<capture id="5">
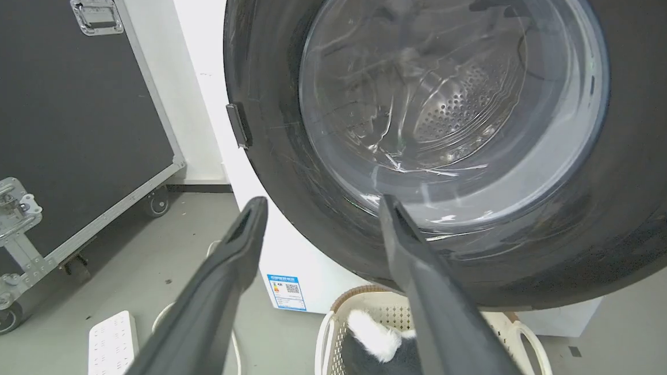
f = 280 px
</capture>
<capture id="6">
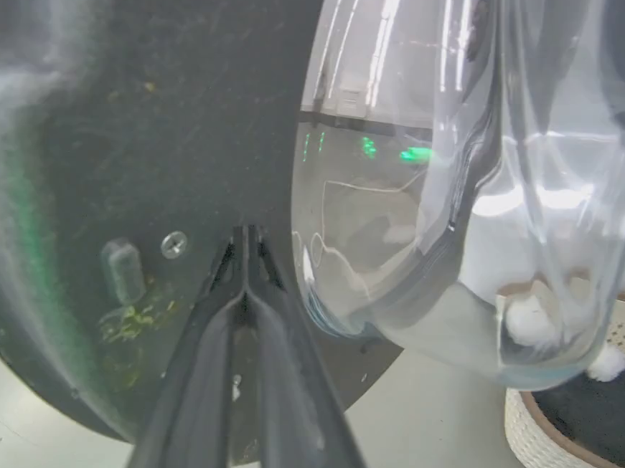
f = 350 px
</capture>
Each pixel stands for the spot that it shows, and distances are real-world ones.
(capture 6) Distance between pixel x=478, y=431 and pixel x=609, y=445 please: 14.4 cm.
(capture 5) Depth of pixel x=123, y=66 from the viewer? 90.1 cm.
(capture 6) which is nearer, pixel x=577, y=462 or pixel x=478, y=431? Pixel x=577, y=462.
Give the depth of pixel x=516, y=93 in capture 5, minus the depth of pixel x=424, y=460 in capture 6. -16.8 cm.
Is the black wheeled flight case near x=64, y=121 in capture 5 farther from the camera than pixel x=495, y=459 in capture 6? Yes.
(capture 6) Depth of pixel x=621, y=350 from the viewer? 50.6 cm.
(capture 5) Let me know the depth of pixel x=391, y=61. 36.2 cm.
